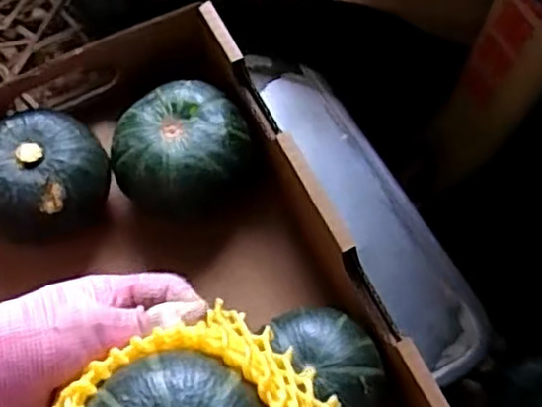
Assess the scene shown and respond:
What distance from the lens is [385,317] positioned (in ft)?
1.265

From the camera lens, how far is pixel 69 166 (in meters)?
0.420

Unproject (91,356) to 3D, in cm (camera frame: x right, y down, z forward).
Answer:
(-8.5, 7.2, 32.9)

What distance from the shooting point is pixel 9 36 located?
0.629m

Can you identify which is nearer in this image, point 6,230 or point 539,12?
point 539,12

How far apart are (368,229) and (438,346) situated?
88mm

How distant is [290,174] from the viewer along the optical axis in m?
0.416

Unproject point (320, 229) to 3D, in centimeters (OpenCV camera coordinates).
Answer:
(2.9, 1.5, 40.2)

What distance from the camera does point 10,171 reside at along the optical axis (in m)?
0.412

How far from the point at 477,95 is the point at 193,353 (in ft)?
0.890

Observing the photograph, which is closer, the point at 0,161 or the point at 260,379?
the point at 260,379

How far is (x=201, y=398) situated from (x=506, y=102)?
281 millimetres

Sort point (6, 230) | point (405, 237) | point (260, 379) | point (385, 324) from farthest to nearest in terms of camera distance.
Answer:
1. point (405, 237)
2. point (6, 230)
3. point (385, 324)
4. point (260, 379)

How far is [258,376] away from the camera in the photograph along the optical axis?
321mm

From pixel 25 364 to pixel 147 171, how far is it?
14.4cm

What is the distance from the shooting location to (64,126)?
43.3cm

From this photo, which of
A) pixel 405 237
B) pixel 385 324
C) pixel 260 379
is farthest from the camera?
pixel 405 237

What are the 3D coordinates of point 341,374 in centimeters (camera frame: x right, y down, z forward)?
(3.8, 9.3, 37.3)

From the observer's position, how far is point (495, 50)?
435 millimetres

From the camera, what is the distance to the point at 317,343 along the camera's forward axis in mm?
383

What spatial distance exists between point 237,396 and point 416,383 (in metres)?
0.108

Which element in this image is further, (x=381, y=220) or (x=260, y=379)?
(x=381, y=220)
